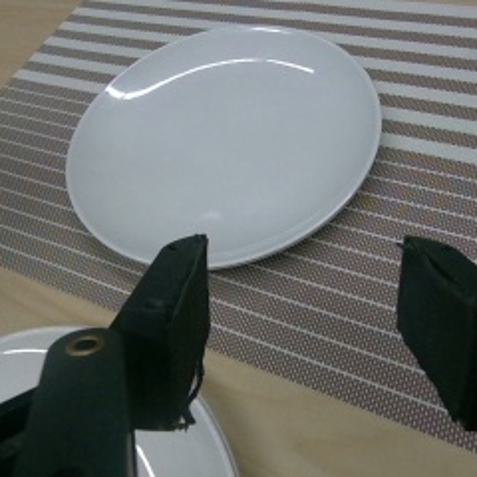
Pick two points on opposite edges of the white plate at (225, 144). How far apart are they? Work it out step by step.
Physical size ≈ 19.7 cm
Opposite edges: (70, 198), (376, 96)
Size in pixels = √((376 − 70)² + (198 − 96)²) = 323 px
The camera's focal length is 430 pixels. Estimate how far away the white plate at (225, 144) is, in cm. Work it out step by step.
Distance = focal length × physical size ÷ size in pixels = 430 × 19.7 ÷ 323 = 26.2 cm
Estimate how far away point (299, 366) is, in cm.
20.7
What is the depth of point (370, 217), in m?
0.242
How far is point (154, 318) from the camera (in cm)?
6.6
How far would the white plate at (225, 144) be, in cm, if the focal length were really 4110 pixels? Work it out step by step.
Distance = focal length × physical size ÷ size in pixels = 4110 × 19.7 ÷ 323 = 250.7 cm
